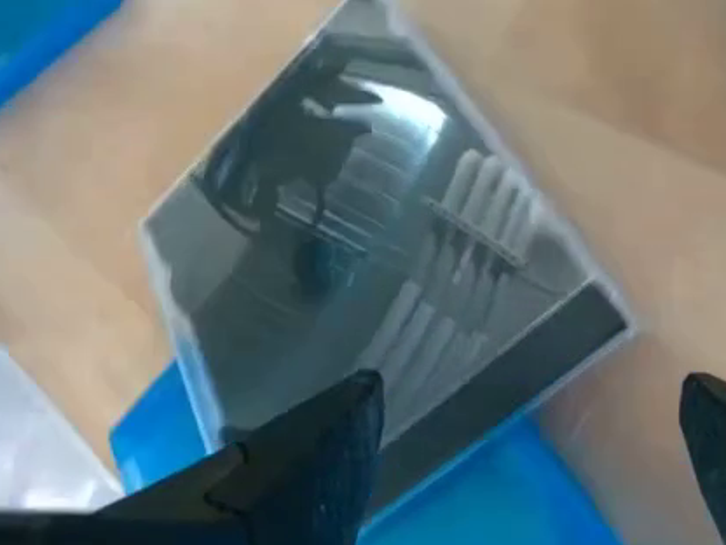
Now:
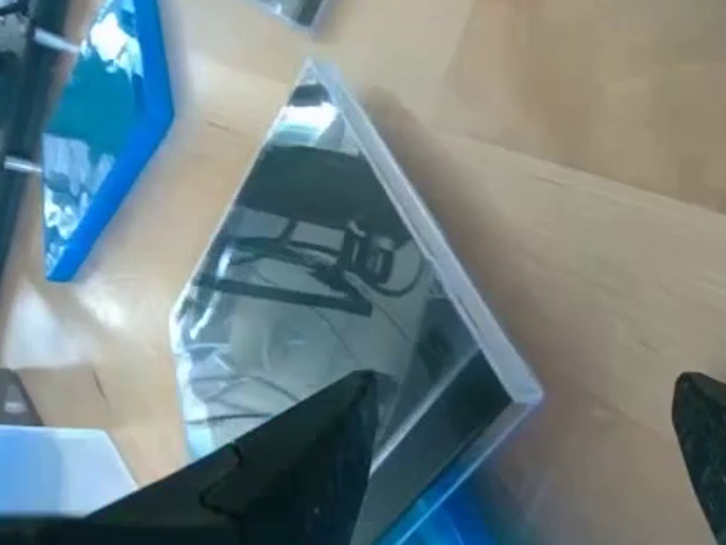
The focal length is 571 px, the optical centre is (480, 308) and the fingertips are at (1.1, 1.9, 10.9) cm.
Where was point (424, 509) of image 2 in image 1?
[489, 434]
